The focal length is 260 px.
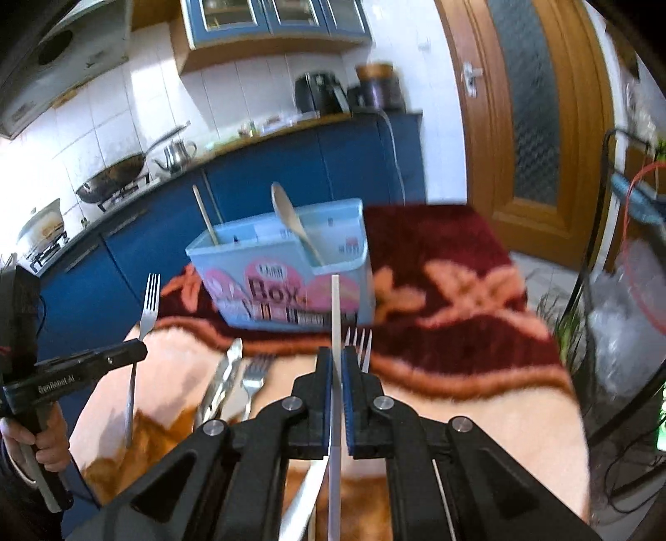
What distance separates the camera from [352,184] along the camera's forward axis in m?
1.08

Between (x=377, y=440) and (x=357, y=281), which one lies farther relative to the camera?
(x=357, y=281)

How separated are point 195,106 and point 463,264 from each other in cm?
134.6

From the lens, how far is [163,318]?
34.6 cm

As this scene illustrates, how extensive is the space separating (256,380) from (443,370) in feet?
0.54

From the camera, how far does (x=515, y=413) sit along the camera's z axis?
0.459ft

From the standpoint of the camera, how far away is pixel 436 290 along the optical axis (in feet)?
0.91

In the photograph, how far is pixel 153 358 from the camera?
0.898 feet

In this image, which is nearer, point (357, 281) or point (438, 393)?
point (438, 393)

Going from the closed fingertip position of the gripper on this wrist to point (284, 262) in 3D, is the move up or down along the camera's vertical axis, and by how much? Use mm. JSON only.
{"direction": "up", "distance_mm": 60}

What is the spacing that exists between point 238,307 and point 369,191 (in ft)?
3.48

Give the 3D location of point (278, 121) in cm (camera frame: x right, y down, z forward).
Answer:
(-25.0, -75.6, 95.3)

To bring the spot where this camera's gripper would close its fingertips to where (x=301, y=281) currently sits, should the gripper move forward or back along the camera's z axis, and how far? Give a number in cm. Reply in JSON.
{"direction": "forward", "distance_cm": 10.1}

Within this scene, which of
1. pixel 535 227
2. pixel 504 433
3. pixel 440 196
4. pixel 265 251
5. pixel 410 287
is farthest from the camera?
pixel 440 196

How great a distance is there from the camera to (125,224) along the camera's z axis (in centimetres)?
54.5

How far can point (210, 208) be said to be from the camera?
28.63 inches

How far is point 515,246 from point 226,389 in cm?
149.6

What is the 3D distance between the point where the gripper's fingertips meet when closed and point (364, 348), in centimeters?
10.0

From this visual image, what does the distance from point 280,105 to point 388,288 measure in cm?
139.9

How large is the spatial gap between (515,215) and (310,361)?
4.507 feet

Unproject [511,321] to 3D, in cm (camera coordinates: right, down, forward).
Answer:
(17.3, 3.2, 20.5)

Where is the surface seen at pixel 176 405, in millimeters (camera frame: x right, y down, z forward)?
(-167, 124, 212)

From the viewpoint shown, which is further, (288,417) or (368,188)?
(368,188)

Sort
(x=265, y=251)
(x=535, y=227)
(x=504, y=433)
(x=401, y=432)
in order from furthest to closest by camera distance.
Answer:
(x=535, y=227) → (x=265, y=251) → (x=504, y=433) → (x=401, y=432)

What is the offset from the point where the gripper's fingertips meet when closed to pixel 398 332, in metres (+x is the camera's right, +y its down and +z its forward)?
(0.060, 0.005, 0.104)

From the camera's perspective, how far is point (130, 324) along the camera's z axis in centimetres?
64.5

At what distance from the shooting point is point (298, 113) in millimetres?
1119
